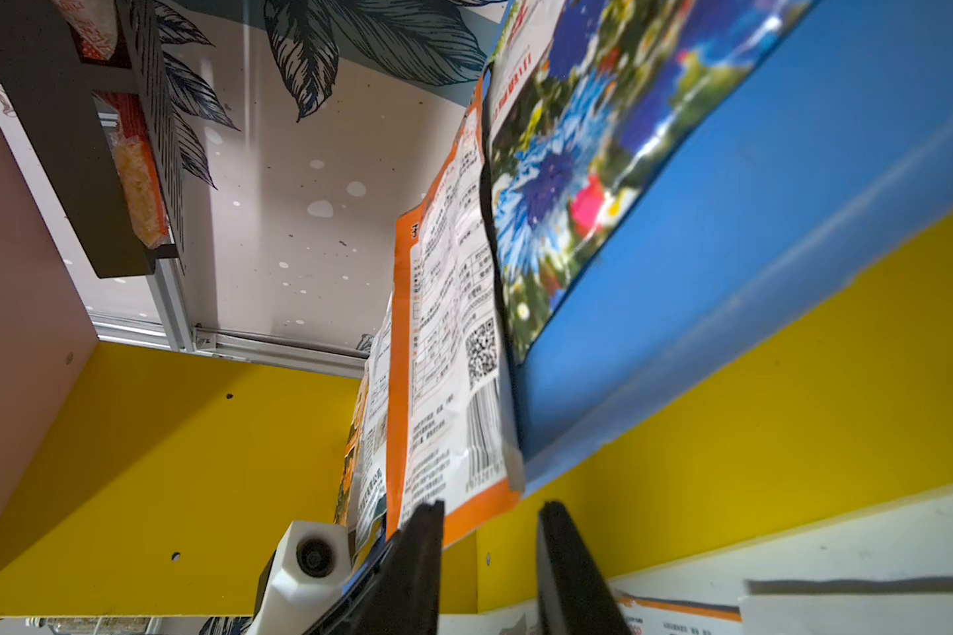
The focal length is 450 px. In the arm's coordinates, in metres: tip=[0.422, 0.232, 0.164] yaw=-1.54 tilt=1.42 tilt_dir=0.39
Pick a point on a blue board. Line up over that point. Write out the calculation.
Blue board: at (946, 65)
Spot straight below the gripper: (931, 579)
Gap right in the picture: about 0.096 m
Gap up in the picture: about 0.018 m
Picture right, in the arm's axes = (cos(yaw), sin(yaw)) = (cos(-1.54), sin(-1.54)) = (0.031, -1.000)
Picture up, in the arm's axes = (-sin(yaw), cos(yaw)) = (1.000, 0.031)
Move = gap right * picture right + gap up * picture up = 0.096 * (0.031, -1.000) + 0.018 * (1.000, 0.031) = (0.021, -0.095) m
New position = tip + move = (0.422, 0.232) + (0.021, -0.095) = (0.443, 0.137) m
Length of the move = sqrt(0.021^2 + (-0.095)^2) = 0.097 m
Already lined up (within 0.02 m)? 0.097 >= 0.02, so no
